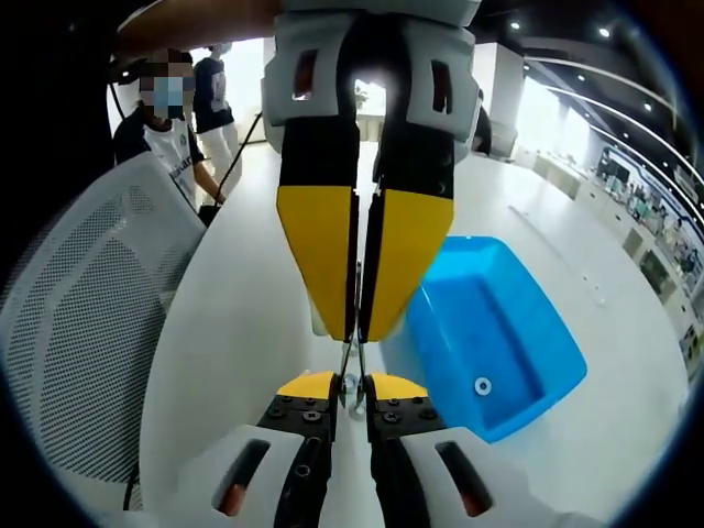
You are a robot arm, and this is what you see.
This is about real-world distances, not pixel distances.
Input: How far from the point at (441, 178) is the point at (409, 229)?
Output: 1.8 centimetres
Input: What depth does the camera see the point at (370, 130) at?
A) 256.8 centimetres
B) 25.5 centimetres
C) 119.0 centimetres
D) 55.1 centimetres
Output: A
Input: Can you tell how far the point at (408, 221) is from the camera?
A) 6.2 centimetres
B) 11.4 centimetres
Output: A
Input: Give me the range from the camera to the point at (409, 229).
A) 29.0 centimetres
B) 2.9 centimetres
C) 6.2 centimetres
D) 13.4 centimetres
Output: C
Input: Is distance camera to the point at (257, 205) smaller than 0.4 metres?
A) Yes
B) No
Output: A
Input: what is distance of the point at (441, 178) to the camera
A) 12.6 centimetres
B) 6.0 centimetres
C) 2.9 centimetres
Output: B
